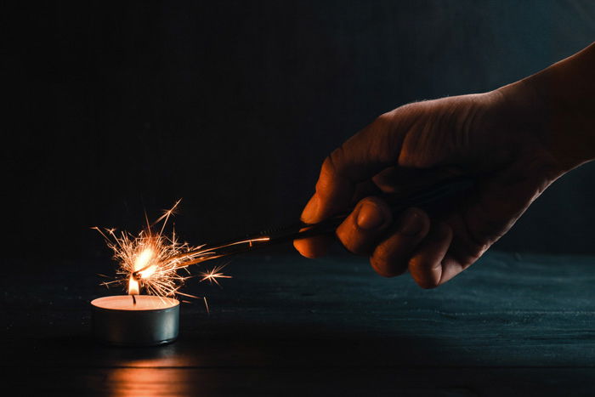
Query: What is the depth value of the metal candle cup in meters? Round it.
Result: 0.39 meters
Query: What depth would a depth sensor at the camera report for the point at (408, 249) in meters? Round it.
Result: 0.45 meters
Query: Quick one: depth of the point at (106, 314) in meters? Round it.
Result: 0.39 meters
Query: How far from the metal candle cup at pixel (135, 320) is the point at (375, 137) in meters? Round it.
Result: 0.15 meters
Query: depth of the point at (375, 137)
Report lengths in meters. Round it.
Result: 0.44 meters
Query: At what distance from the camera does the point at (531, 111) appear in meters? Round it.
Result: 0.44 meters
